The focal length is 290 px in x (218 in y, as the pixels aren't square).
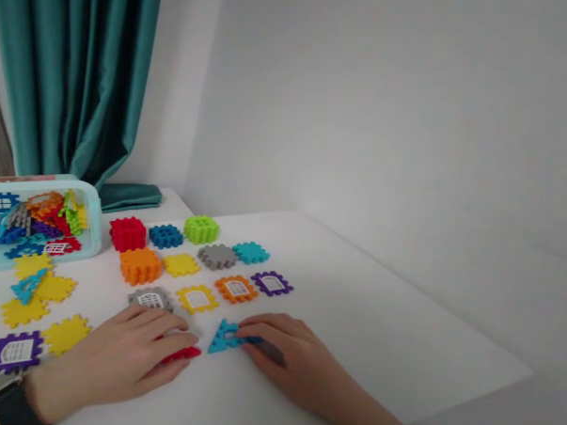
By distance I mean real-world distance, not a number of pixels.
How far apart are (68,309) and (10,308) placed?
7.4cm

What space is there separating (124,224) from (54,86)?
1.811ft

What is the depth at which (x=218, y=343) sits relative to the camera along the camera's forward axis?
1.201 ft

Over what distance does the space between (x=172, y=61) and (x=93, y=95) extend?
1.219 ft

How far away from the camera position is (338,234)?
663mm

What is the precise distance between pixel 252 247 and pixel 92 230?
0.934ft

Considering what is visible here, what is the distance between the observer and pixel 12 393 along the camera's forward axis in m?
0.183

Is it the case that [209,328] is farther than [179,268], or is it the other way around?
[179,268]

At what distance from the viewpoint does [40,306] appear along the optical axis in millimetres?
309

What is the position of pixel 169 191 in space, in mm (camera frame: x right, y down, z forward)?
(-461, -115, 1184)

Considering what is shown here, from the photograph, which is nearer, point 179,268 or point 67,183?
point 67,183

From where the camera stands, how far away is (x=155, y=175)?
1166 millimetres

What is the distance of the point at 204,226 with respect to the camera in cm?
51.8

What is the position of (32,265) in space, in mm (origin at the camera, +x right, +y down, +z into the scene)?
(-357, 110, 343)

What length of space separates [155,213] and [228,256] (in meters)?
0.606

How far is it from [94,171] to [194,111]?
0.466m

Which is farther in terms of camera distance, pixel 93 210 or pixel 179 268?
pixel 179 268

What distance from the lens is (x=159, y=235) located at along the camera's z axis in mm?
489

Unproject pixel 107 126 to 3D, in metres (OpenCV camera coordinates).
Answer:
(-0.515, -0.358, 0.778)

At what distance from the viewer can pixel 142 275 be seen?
39.2cm

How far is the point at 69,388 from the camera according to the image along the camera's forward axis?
0.212 m
